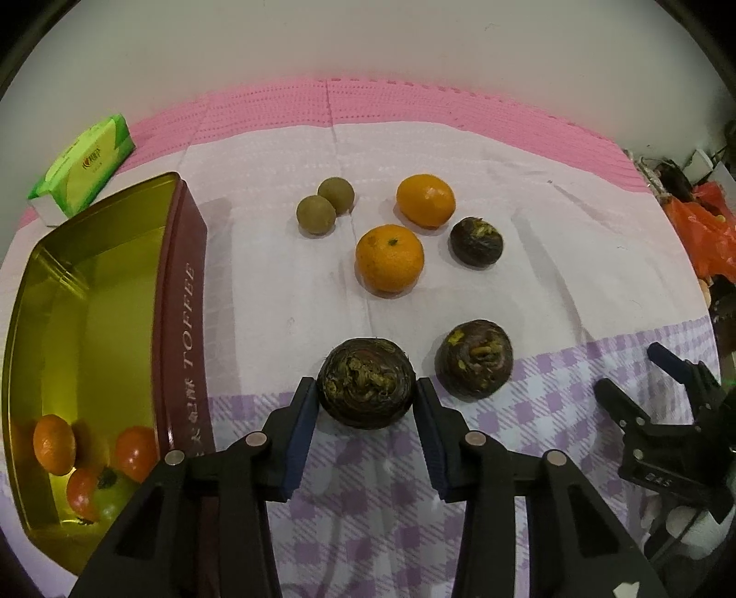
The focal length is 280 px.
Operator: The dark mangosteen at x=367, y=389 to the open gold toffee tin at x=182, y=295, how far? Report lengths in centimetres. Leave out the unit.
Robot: 10.1
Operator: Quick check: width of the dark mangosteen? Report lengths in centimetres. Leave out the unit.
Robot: 3.9
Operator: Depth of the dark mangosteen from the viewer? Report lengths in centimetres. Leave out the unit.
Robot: 10.3
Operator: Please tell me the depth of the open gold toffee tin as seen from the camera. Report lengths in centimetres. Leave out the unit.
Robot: 12.0
